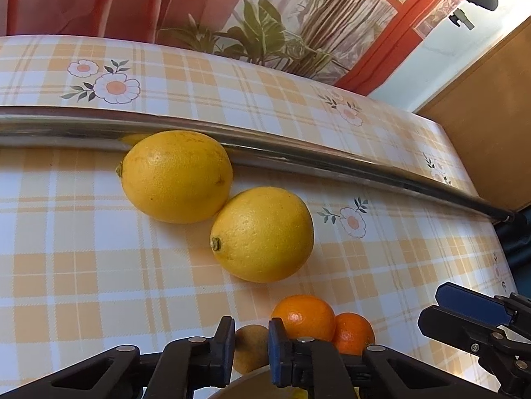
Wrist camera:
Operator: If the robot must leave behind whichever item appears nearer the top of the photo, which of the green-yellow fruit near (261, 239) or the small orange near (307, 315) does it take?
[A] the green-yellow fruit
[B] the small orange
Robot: [B]
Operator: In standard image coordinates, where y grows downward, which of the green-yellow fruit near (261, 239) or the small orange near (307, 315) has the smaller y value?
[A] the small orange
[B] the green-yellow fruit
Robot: [B]
